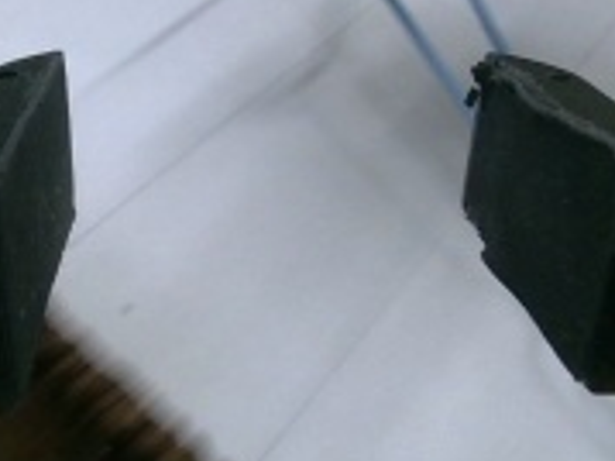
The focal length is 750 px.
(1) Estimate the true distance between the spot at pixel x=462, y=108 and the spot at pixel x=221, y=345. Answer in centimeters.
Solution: 15.6 centimeters
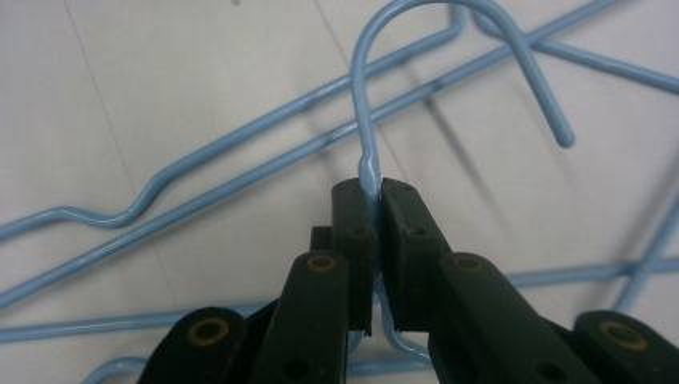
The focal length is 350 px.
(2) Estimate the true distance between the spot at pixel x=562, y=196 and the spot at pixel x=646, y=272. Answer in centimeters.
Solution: 3.9 centimeters
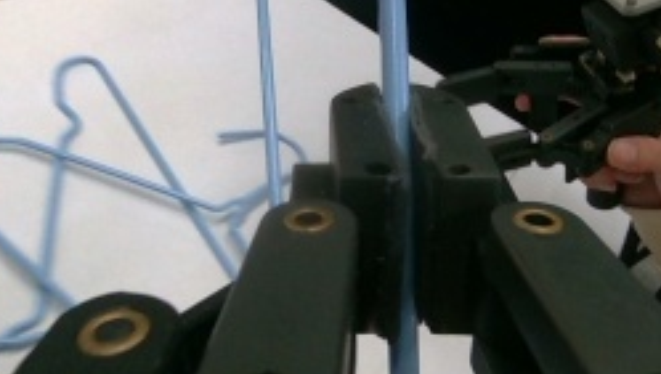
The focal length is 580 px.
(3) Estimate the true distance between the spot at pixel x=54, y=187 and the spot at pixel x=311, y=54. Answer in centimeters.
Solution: 26.2 centimeters
